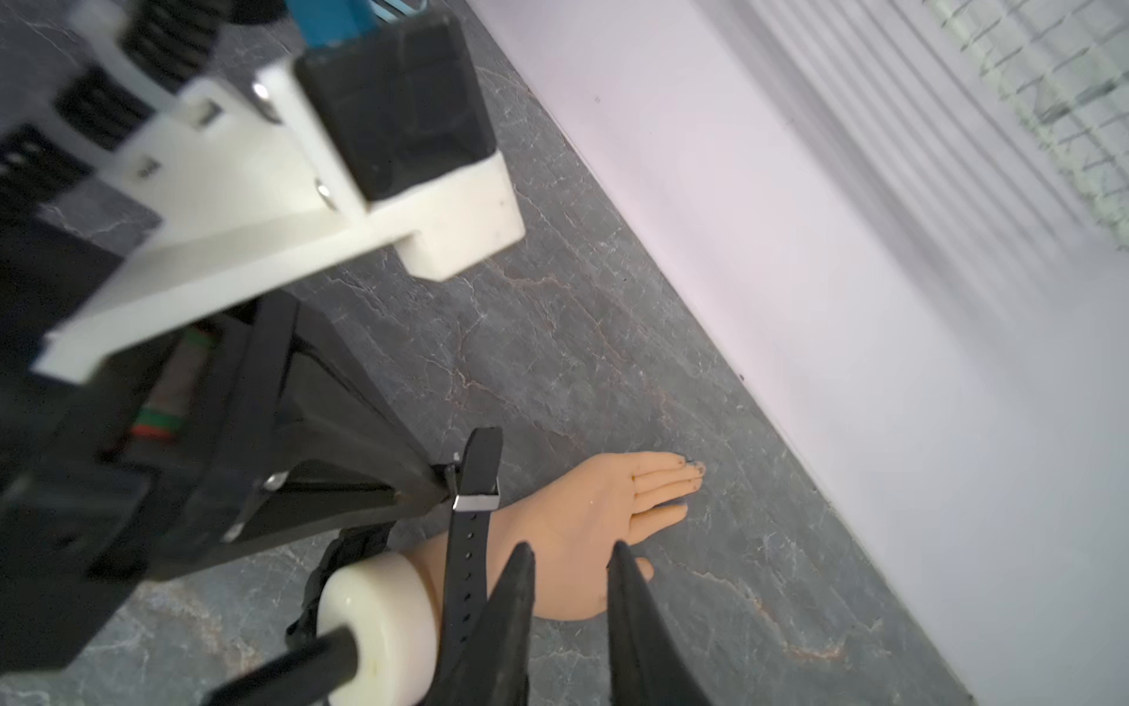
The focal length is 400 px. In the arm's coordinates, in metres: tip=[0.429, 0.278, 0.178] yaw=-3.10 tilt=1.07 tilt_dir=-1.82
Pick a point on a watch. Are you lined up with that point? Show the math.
Watch: at (468, 550)
Where the gripper would land if it went straight down: (486, 576)
Offset right in the image ≈ -0.008 m
Offset up in the image ≈ 0.008 m
Image right, in the arm's axes = (cos(yaw), sin(yaw)) = (cos(-3.10), sin(-3.10)) = (-0.999, -0.042)
Image up, in the arm's axes = (-sin(yaw), cos(yaw)) = (0.042, -0.999)
Move = offset right × image right + offset up × image up = -0.008 × (-0.999, -0.042) + 0.008 × (0.042, -0.999) = (0.008, -0.008) m
New position = tip + move = (0.429, 0.278) + (0.008, -0.008) = (0.437, 0.270) m
Length of the move = √(0.008² + (-0.008)²) = 0.011 m
Lined up (within 0.02 m)? 0.011 < 0.02, so yes
